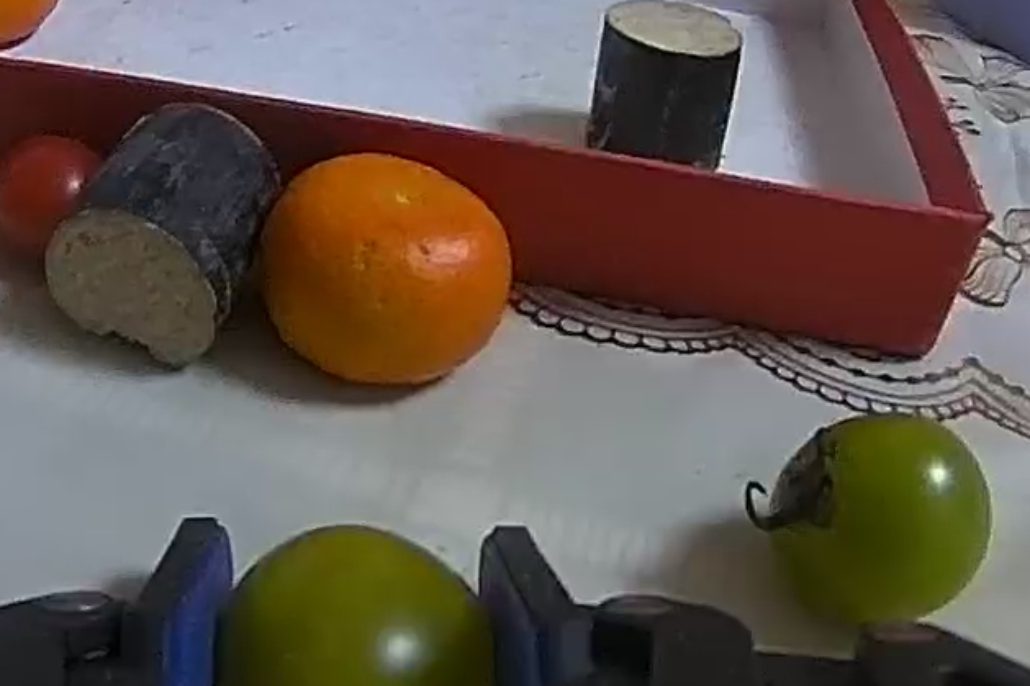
Question: What's the depth to the green tomato at pixel column 356, row 667? Give it in mm. No need to be exact. Answer in JSON.
Answer: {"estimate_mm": 118}

Question: Can you estimate how wide the orange at pixel column 383, row 261 actually is? Give it in mm. No need to be exact. Answer in JSON.
Answer: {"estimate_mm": 43}

Question: closer one? the orange at pixel column 383, row 261 / the red box at pixel column 365, row 2
Answer in JSON.
Answer: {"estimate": "orange"}

